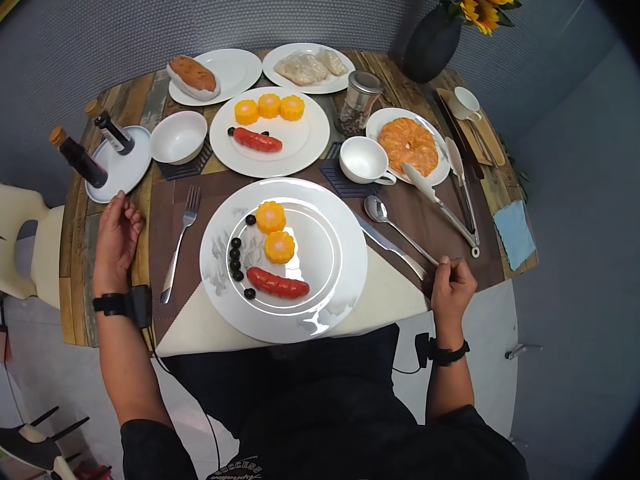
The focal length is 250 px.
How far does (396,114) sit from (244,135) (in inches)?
13.11

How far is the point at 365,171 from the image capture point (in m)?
0.431

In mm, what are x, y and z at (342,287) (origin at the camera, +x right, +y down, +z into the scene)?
(34, 71, 371)

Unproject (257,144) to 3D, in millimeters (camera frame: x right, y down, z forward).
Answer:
(-105, -165, 394)

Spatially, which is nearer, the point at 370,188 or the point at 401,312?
the point at 401,312

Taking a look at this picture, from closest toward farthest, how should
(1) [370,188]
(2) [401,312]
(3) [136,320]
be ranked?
(3) [136,320]
(2) [401,312]
(1) [370,188]

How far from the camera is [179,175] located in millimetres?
387

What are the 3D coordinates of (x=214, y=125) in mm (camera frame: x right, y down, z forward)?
(-197, -218, 403)

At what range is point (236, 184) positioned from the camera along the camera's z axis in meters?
0.390

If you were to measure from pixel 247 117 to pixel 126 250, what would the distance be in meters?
0.319

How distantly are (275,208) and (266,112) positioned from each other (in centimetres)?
20.6

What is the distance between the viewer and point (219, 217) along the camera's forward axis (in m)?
0.367

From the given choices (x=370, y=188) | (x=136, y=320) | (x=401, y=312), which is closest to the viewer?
(x=136, y=320)

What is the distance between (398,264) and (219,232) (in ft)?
0.990

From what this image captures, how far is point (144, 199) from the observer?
366 millimetres

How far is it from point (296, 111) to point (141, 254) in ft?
1.244

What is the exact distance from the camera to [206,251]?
352 mm

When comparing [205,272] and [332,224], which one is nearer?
[205,272]

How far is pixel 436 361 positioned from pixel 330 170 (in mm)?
408

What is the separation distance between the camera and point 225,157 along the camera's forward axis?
0.395 metres

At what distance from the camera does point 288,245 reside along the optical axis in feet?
1.153

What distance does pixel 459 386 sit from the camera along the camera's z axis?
341mm

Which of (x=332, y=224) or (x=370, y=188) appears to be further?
(x=370, y=188)
